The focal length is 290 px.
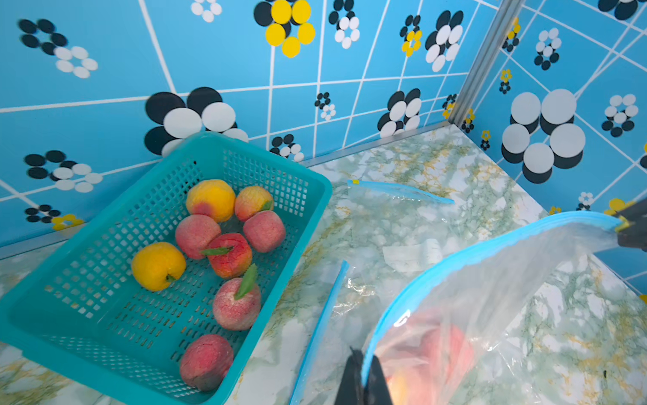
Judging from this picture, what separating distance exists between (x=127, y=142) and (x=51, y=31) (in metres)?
0.157

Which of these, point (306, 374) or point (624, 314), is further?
point (624, 314)

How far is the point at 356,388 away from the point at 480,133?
93.3cm

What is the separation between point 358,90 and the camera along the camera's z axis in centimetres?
64.4

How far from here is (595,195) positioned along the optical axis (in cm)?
61.6

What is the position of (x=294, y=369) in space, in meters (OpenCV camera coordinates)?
(-0.040, 0.227, 0.421)

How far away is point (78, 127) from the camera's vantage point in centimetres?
44.6

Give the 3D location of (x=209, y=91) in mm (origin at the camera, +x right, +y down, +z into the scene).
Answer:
(-180, -168, 494)

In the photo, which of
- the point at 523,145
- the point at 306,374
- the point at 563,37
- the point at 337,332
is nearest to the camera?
the point at 306,374

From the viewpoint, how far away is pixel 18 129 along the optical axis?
0.415m

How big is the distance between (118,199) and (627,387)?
0.873 metres

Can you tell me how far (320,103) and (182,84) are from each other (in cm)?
25.7

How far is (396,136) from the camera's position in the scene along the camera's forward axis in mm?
795

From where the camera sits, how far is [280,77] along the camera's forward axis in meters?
0.534

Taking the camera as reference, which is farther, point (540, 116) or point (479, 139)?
point (479, 139)

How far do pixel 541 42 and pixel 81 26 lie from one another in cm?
86.0

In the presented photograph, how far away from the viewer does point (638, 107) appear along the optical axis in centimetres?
51.2

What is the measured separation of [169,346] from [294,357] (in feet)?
0.567

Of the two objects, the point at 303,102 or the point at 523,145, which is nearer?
the point at 303,102

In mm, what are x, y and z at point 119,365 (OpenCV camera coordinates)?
(-227, 172, 351)

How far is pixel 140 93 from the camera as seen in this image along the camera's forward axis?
0.452m

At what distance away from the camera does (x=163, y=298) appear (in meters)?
0.466

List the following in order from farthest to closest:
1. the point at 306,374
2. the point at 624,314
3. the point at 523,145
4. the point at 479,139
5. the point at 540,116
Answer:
1. the point at 479,139
2. the point at 523,145
3. the point at 540,116
4. the point at 624,314
5. the point at 306,374
